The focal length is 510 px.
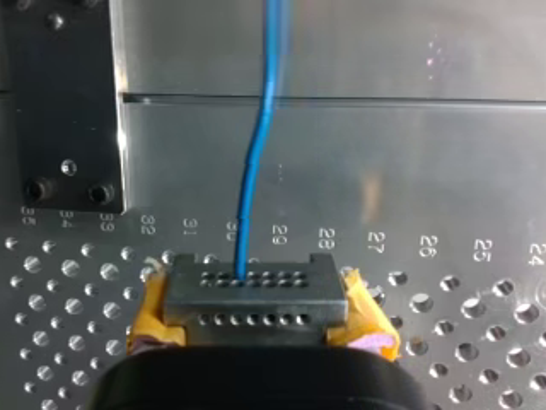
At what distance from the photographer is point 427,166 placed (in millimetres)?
202

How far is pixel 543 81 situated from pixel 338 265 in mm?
101

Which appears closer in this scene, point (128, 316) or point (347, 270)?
point (347, 270)

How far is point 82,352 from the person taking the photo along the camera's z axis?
0.252 m

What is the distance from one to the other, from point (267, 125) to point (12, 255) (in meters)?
0.142

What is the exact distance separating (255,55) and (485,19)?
0.271 ft

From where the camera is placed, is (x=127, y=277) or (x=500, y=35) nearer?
(x=500, y=35)

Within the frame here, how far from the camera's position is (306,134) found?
206 mm

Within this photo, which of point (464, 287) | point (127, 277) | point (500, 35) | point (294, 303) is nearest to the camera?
point (294, 303)

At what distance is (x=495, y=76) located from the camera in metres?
0.190

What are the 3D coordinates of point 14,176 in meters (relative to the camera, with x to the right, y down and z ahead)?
(-0.120, -0.013, 0.233)

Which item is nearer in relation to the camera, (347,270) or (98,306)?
(347,270)

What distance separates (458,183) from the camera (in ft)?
0.661

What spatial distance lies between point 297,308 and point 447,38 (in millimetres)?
124

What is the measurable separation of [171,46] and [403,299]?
140mm

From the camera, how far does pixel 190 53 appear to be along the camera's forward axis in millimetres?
206

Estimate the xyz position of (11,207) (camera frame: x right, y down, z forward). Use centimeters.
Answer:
(-12.4, 0.1, 23.8)

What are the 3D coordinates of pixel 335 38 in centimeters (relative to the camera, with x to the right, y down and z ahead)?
(2.3, -6.2, 19.5)

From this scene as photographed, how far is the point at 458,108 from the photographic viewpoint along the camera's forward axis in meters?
0.195

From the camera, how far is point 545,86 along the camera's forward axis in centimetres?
18.8

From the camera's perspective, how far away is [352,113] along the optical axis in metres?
0.201

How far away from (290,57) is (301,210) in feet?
0.201

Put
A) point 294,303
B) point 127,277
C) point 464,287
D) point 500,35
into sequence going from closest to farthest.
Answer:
point 294,303, point 500,35, point 464,287, point 127,277
